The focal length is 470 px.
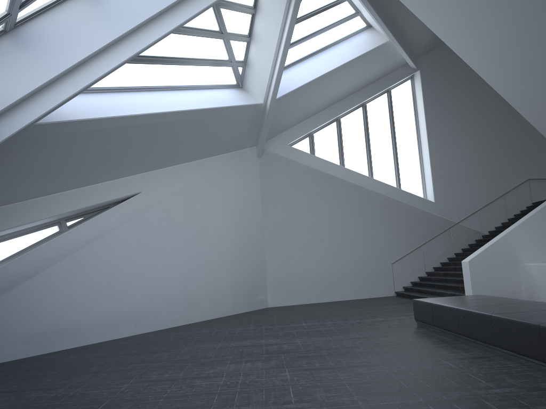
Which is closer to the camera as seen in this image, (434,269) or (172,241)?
(172,241)

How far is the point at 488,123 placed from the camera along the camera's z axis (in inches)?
843

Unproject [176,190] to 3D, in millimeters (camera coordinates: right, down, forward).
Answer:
(-2792, -392, 13642)

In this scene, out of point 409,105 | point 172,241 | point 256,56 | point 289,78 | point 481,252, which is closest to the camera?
point 481,252

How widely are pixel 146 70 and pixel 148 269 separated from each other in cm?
512

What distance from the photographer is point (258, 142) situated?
57.3 ft

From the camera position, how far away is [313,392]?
5345 millimetres

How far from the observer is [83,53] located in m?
8.69

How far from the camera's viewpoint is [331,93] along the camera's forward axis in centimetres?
1849

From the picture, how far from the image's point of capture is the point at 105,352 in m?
9.17

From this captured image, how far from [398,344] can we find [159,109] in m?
7.92

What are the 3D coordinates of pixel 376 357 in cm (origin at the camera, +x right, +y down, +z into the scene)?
(154, 228, 702)

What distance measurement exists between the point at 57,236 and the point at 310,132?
36.8ft

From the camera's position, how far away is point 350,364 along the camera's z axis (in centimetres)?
666

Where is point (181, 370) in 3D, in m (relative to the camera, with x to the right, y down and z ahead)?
(-1.36, 2.47, 7.00)

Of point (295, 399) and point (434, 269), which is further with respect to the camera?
point (434, 269)

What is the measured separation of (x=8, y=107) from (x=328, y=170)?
12554 mm

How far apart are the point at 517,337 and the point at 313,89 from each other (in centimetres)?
1302

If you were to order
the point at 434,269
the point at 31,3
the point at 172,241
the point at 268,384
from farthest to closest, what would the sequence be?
the point at 434,269
the point at 172,241
the point at 31,3
the point at 268,384

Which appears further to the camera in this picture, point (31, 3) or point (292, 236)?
point (292, 236)

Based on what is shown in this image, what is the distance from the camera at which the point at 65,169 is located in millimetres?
10366

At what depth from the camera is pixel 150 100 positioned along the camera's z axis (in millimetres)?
12079

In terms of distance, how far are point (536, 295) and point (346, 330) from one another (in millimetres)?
5592
